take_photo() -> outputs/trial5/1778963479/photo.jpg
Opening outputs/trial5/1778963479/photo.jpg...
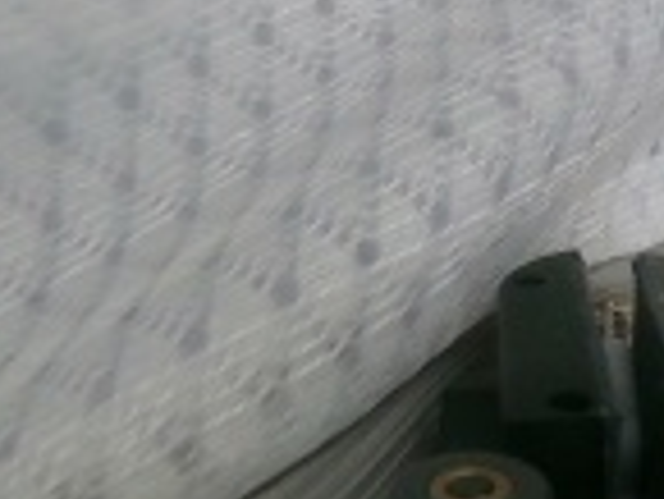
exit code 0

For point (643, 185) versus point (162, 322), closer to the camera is point (162, 322).
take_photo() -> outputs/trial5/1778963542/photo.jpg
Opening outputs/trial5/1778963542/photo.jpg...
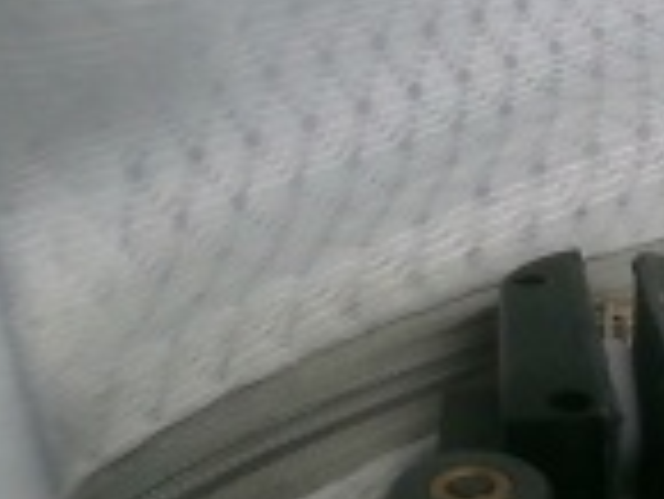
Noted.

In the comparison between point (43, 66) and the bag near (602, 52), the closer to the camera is point (43, 66).
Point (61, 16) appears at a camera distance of 12 cm.
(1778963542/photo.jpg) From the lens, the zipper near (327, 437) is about 10 cm away.
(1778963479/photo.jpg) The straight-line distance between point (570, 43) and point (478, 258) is 4 cm.
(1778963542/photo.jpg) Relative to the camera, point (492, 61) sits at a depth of 14 cm.
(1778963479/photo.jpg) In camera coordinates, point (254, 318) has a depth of 10 cm.
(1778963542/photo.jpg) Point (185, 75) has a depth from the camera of 13 cm.
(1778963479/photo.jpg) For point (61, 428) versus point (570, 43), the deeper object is point (570, 43).
